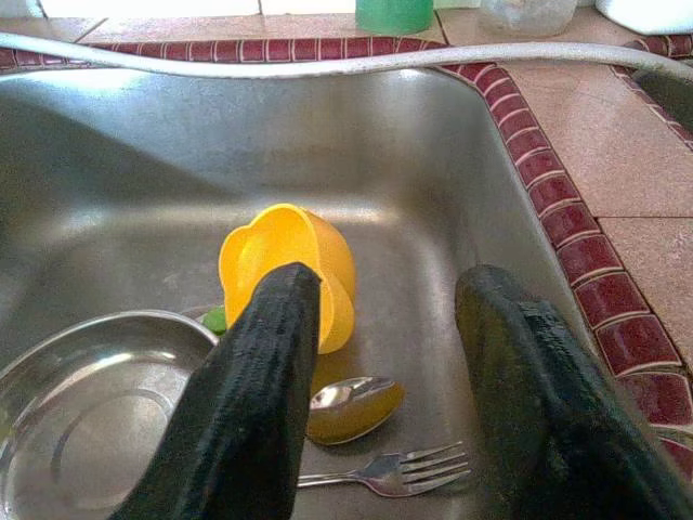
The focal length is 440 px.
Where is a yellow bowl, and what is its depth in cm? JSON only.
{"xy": [275, 237], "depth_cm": 32.2}
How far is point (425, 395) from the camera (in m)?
0.282
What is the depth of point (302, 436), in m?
0.076
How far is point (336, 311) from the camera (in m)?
0.245
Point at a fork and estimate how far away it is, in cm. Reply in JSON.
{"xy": [394, 472], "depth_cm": 25.5}
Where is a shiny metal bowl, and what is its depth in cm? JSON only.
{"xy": [93, 406], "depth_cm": 28.6}
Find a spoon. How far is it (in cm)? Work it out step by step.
Location: (353, 400)
Opposite edges: (345, 380), (362, 435)
Apparent size = √((362 − 345)² + (435 − 380)²) = 58 px
Actual size ≈ 3.3 cm
Distance from the camera = focal length × actual size / apparent size = 440 × 3.3 / 58 = 25.0 cm
